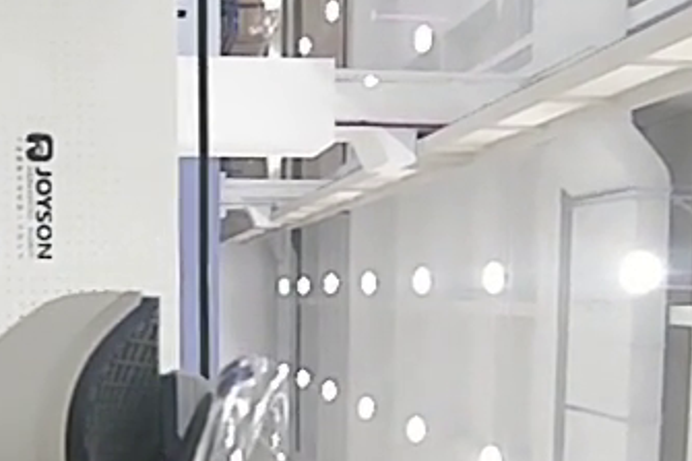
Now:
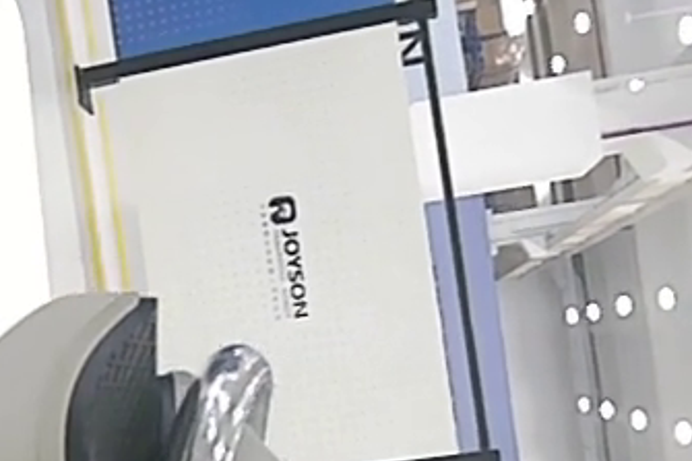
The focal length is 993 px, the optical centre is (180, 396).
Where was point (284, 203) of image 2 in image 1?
[41, 140]
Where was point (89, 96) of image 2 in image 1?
out of view
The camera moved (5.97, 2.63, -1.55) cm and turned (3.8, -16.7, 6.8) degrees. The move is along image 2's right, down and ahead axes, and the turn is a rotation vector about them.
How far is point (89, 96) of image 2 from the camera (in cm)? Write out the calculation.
In image 1: out of view, so can't triangulate
Depth by eye: about 307.7 cm
